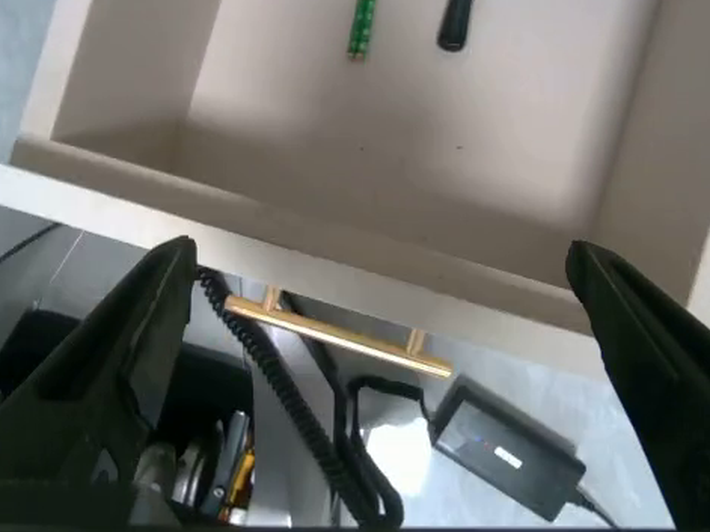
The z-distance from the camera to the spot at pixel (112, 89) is 11.6 in.
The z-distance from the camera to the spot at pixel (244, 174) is 15.6 in.
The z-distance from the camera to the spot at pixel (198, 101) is 15.7 in.
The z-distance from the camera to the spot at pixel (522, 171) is 15.5 in.
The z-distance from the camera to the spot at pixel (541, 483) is 28.1 in.
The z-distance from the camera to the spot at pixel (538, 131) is 15.6 in.
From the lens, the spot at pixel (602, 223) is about 14.4 in away.
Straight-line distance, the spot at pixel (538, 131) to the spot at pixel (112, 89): 12.2 in.
